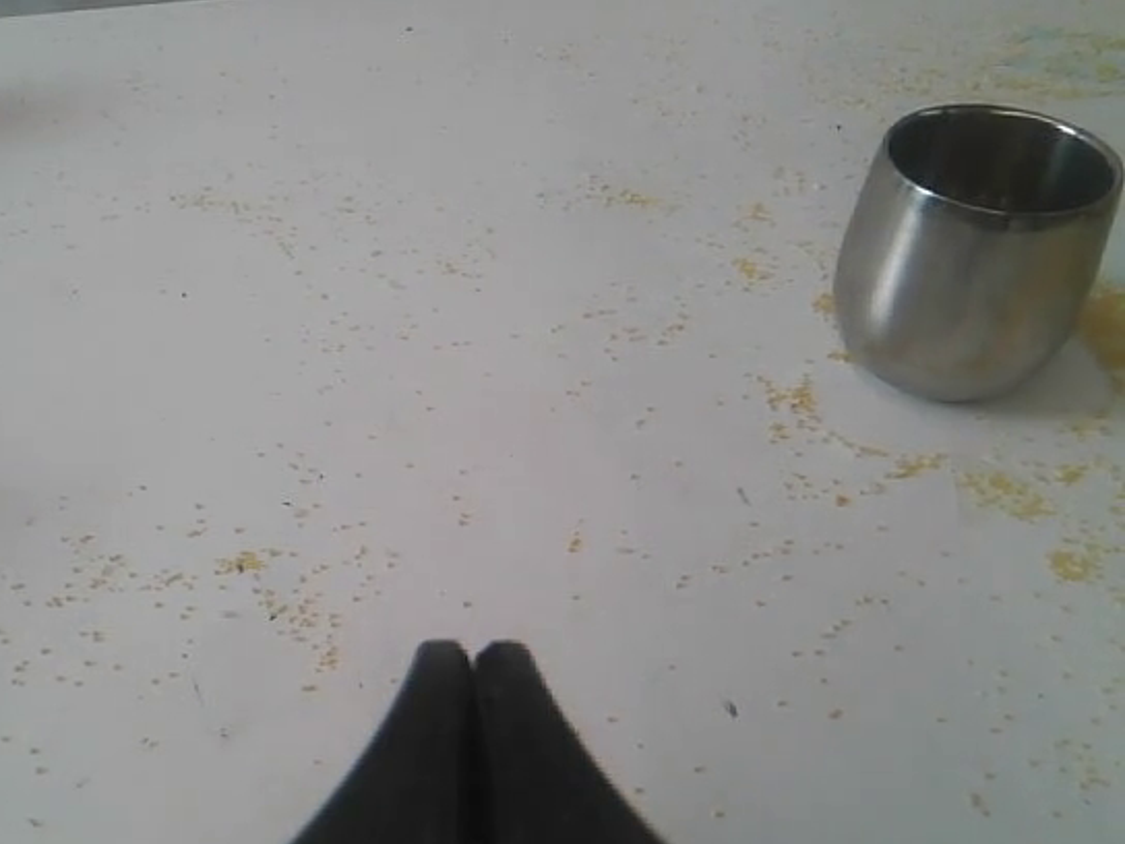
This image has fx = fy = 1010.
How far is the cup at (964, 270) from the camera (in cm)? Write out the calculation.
Physical span ~ 9.4 cm
Endpoints: (923, 396), (1018, 110)
Span in pixels = sqrt((1018 - 923)**2 + (396 - 110)**2) = 301 px
Distance = focal length * physical span / span in pixels = 1010 * 9.4 / 301 = 31.5 cm
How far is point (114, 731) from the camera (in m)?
0.266
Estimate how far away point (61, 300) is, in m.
0.416
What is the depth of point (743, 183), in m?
0.451
